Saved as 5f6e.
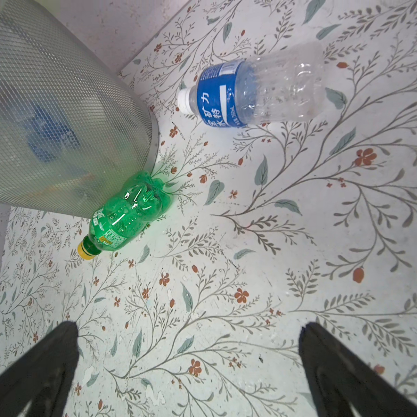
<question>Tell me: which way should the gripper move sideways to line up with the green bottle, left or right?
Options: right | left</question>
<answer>left</answer>
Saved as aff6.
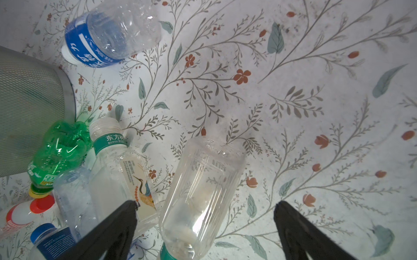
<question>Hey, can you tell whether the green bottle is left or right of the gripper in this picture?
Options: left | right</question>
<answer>left</answer>
